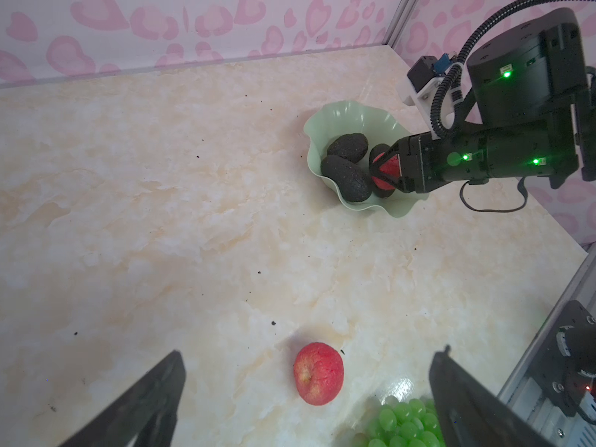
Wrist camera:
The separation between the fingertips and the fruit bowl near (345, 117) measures 440 millimeters.
